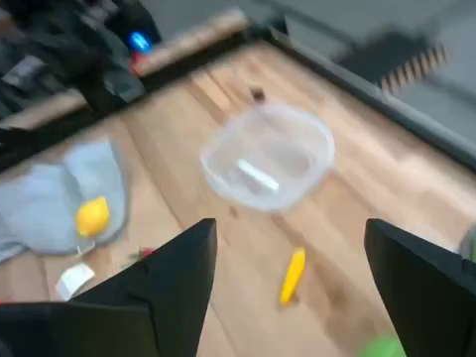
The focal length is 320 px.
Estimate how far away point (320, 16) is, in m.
2.42
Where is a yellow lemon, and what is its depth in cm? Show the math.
Location: (93, 213)
Opposite edges: (86, 203), (98, 232)
Apparent span = √((98 - 86)² + (232 - 203)²) = 31 px
True span ≈ 4.5 cm
Distance from the camera = focal length × true span / apparent span = 320 × 4.5 / 31 = 46.5 cm
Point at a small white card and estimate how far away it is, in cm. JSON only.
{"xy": [77, 274], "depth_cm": 42.5}
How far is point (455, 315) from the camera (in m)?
0.07
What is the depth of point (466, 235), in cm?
38.1
